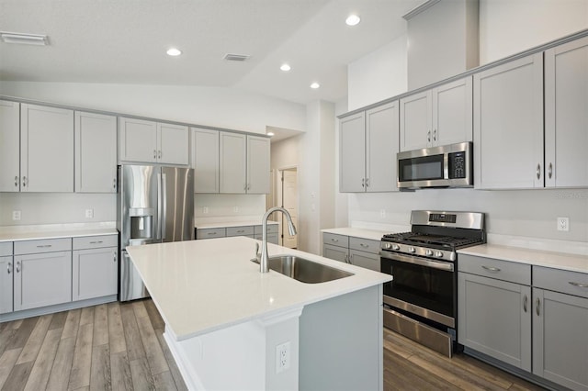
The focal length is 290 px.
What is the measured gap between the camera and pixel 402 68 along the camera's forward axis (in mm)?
3564

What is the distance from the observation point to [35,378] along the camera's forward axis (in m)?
2.14

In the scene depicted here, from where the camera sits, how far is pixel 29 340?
271 centimetres

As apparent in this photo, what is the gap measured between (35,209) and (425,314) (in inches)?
179

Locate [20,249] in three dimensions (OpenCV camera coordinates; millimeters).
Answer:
(-2884, 567, 3104)

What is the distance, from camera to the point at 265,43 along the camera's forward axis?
3.43m

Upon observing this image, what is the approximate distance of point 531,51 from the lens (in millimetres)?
2188

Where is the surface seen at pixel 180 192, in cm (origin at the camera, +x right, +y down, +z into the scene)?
(-153, -4, 398)

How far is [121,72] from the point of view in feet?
12.1

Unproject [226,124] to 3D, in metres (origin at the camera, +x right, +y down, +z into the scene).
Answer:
(-1.17, -1.23, 5.10)

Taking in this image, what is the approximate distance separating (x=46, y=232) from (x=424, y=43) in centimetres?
479

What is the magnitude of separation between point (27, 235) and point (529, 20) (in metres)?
5.41

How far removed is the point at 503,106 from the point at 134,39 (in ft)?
11.2

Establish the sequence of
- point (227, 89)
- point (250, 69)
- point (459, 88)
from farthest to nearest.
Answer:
point (227, 89) → point (250, 69) → point (459, 88)

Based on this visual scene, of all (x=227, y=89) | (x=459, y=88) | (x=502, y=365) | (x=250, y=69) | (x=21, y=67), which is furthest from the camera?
(x=227, y=89)

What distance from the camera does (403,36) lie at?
3.52m

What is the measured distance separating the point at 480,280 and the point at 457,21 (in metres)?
2.37

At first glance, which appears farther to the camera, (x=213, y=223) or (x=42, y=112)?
(x=213, y=223)

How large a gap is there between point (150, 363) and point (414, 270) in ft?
7.77

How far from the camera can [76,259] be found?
340cm

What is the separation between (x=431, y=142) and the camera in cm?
293

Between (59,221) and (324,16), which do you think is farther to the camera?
(59,221)

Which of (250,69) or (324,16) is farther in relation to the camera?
(250,69)
